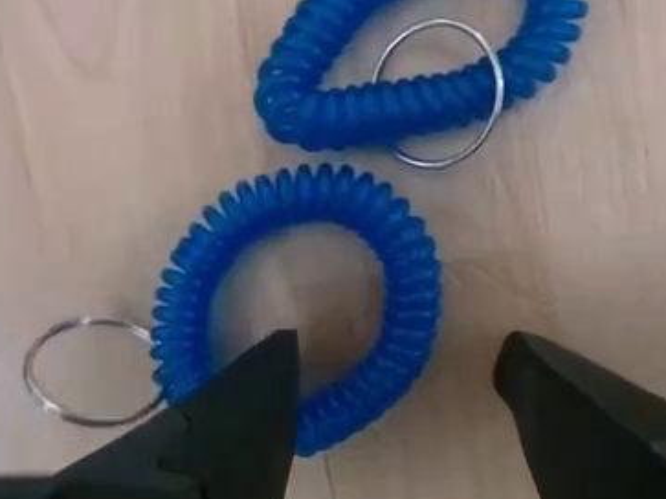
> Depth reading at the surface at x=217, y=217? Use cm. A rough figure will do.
The estimated depth of the surface at x=217, y=217 from the camera is 10 centimetres.
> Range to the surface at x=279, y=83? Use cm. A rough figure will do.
In camera coordinates, the surface at x=279, y=83 has a depth of 10 centimetres.
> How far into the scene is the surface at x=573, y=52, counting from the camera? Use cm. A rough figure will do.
The camera sees the surface at x=573, y=52 at a depth of 10 centimetres.
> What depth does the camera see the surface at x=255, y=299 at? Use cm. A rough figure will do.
The depth at the surface at x=255, y=299 is 11 centimetres.
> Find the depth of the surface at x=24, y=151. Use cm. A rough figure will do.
Relative to the camera, the surface at x=24, y=151 sits at a depth of 11 centimetres.
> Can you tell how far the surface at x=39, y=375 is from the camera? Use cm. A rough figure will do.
The camera sees the surface at x=39, y=375 at a depth of 11 centimetres.
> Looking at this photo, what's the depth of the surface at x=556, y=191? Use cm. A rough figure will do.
Measured from the camera, the surface at x=556, y=191 is 10 centimetres away.
